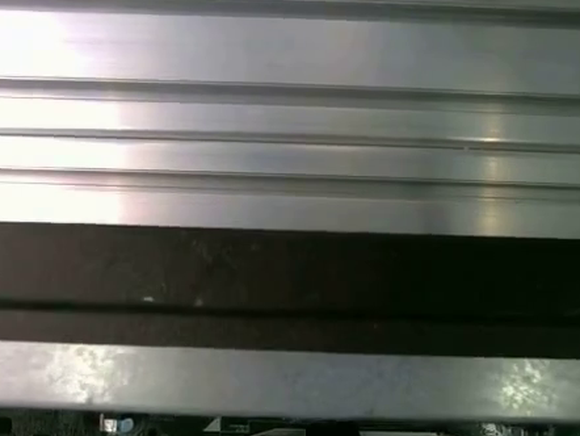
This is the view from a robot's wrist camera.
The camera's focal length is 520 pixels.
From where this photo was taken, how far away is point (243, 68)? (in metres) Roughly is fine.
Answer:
0.23 m
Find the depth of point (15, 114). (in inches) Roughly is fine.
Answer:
9 in
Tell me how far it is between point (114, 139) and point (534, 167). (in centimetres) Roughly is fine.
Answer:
19 cm
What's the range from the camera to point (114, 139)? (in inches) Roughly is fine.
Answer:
9 in
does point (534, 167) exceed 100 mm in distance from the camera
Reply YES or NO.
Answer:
YES
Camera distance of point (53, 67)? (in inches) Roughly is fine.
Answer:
9 in
